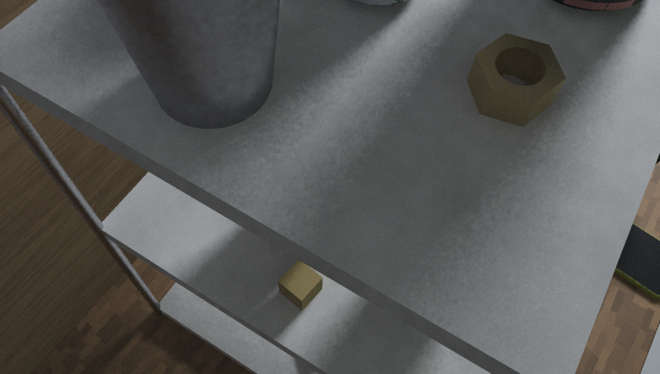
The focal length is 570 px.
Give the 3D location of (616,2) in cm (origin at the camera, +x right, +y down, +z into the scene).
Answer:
(15.8, -10.2, 31.7)

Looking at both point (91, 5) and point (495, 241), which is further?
point (91, 5)

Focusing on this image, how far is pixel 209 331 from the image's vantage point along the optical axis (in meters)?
0.645

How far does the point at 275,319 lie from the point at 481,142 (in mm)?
236

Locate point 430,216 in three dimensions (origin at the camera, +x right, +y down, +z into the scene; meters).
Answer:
(0.045, 0.014, 0.260)

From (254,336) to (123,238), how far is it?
0.227 meters

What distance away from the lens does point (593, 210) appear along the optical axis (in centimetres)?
26.4

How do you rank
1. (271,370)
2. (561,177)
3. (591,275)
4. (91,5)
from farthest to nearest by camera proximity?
(271,370), (91,5), (561,177), (591,275)

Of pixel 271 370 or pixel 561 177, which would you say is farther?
pixel 271 370

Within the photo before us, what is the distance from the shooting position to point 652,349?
1.598 m

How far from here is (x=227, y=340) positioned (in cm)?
64.1

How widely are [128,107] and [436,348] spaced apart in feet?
0.936

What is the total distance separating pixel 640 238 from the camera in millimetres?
729

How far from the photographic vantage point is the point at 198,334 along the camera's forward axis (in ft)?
2.114

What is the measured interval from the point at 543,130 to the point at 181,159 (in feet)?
0.583

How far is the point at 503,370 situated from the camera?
0.233 metres

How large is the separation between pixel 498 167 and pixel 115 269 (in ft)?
3.776

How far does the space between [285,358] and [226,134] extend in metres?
0.412

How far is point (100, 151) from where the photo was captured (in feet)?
3.337

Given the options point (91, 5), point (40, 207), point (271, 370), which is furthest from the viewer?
point (40, 207)

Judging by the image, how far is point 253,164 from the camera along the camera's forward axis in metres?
0.272

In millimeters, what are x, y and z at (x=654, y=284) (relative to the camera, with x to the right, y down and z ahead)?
(394, 119, 698)

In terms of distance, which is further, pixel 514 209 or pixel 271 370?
pixel 271 370
